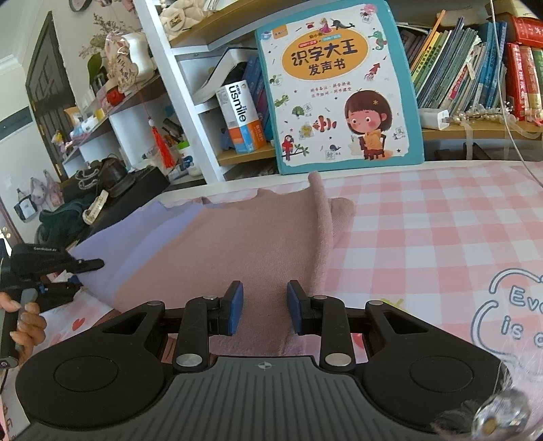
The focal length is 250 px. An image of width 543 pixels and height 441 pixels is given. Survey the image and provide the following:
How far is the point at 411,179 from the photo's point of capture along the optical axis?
27.5 cm

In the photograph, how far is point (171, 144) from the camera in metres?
0.761

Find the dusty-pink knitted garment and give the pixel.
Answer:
(237, 244)

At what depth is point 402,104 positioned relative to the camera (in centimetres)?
29.0

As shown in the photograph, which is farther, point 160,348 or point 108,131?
point 108,131

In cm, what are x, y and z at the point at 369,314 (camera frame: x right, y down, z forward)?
(3.8, 3.1, 8.1)

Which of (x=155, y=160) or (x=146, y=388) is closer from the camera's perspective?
(x=146, y=388)

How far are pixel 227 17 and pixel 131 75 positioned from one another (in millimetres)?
272

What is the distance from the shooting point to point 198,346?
6.2 cm

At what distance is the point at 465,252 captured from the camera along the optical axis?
0.153 metres

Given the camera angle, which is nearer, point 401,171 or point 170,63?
point 401,171

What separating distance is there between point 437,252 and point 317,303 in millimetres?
137

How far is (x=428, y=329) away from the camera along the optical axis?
0.202 ft

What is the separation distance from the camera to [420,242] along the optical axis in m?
0.184

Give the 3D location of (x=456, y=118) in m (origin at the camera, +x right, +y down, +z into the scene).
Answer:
(0.297, -0.167, 0.279)

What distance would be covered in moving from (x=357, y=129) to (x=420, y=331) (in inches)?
13.28

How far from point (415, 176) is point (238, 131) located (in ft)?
1.076

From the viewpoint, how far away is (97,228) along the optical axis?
19.97 inches
